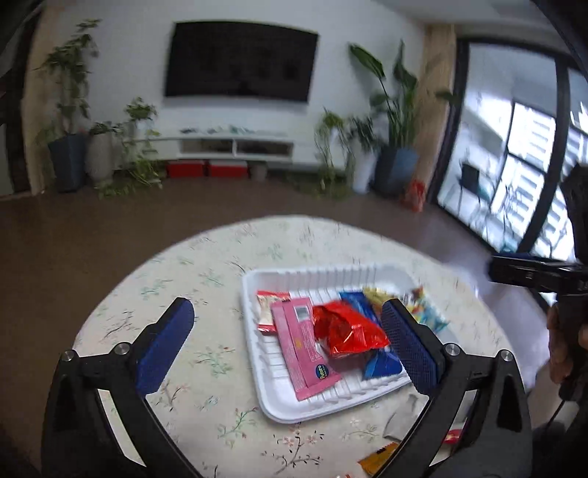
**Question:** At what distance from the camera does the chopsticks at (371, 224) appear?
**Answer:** I don't see the chopsticks anywhere in the frame.

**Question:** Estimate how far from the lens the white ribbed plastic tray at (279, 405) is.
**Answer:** 0.17 metres

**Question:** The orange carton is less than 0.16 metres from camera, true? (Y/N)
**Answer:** I can't tell, because I don't see any orange carton.

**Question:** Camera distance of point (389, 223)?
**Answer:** 1.71 metres

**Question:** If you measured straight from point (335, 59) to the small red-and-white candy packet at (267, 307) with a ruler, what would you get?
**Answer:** 2.31 metres

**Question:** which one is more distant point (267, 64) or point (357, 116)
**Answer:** Point (357, 116)

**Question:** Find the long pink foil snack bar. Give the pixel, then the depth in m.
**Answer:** (303, 349), 0.22 metres

